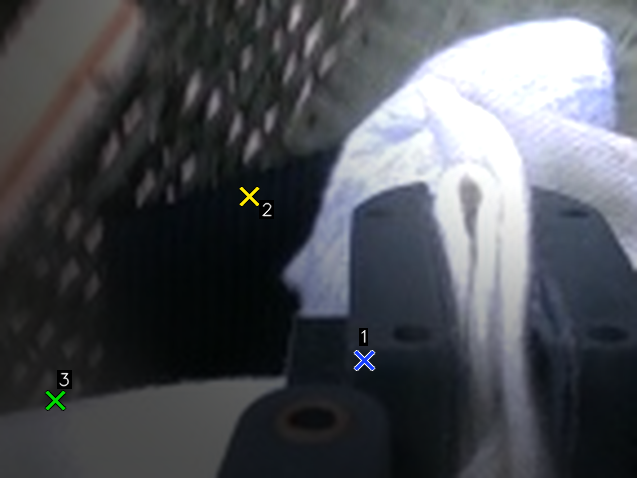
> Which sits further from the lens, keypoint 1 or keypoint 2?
Keypoint 2.
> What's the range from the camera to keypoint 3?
254 mm.
